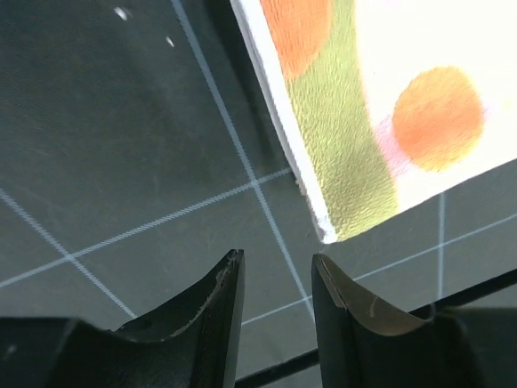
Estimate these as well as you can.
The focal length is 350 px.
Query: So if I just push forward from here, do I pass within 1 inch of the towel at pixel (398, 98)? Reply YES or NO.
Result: NO
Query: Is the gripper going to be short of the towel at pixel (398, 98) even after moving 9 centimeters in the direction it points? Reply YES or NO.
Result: NO
